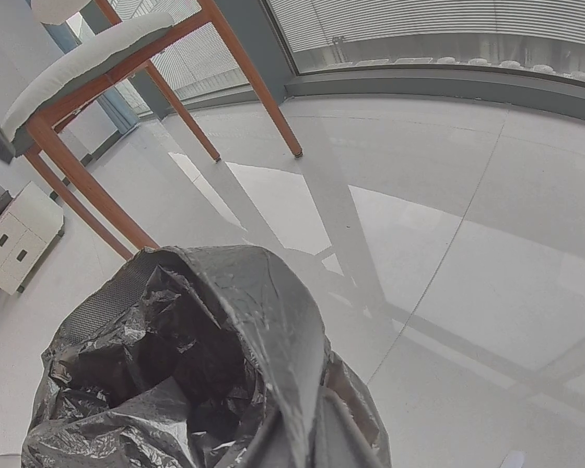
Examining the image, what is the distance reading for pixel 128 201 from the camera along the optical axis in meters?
1.101

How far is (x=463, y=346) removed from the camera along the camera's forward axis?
271 millimetres

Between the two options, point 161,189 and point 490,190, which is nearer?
point 490,190

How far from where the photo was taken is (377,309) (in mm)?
352

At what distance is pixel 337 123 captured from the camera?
0.734m

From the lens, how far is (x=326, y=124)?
758 mm

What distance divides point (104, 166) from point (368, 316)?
253.0 centimetres

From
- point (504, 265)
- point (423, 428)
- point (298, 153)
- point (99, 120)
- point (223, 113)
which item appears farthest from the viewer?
point (99, 120)

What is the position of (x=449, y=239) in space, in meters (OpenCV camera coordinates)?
(0.237, 0.006, 0.369)

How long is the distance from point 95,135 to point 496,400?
327.7 centimetres

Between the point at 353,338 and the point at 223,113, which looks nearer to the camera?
the point at 353,338

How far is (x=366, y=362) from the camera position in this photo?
312 millimetres

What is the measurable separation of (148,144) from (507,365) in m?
1.982

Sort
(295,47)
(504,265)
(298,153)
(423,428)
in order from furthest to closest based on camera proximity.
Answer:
1. (295,47)
2. (298,153)
3. (504,265)
4. (423,428)

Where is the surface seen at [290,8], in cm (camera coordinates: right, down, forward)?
(-1.5, -79.0, 79.0)

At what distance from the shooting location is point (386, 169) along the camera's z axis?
0.525 m

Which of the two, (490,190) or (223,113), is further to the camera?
(223,113)

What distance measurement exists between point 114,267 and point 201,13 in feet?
2.473

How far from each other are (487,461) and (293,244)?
1.434 feet

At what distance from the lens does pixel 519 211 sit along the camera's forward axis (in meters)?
0.340

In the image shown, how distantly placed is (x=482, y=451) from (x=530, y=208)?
0.355 metres

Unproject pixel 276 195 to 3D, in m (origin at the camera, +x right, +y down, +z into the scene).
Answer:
(-0.037, -0.091, 0.625)

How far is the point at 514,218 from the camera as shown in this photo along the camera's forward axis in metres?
0.338
